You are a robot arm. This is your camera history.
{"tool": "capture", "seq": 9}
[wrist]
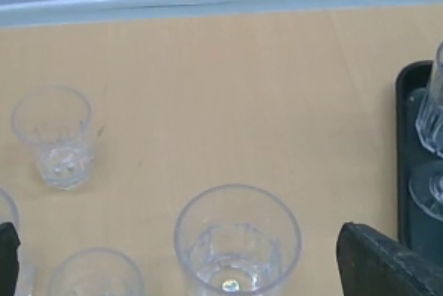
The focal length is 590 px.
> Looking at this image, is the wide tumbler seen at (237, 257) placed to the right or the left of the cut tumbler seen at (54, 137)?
right
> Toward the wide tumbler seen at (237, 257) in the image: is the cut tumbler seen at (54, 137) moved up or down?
down
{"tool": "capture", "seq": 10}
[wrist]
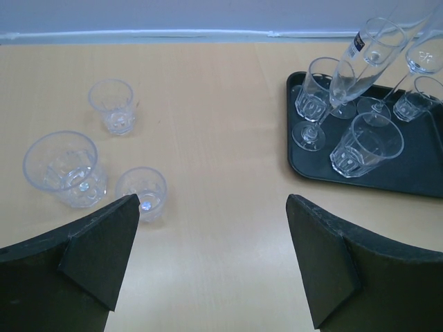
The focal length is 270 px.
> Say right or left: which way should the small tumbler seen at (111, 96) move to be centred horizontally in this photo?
right
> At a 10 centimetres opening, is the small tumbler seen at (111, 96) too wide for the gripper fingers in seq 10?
no
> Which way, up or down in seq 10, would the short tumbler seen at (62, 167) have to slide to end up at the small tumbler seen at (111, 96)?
up
